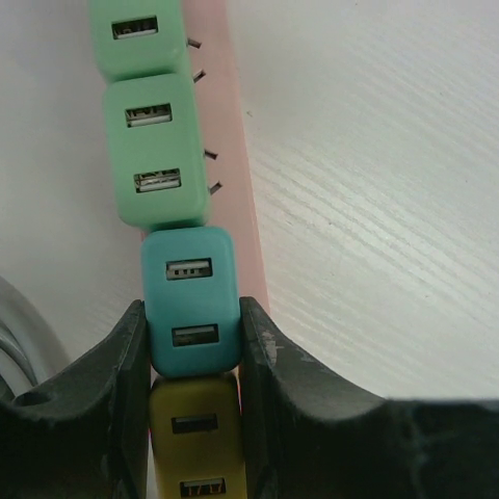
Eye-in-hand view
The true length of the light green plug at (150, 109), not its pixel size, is 4 centimeters.
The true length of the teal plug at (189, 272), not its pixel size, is 4 centimeters.
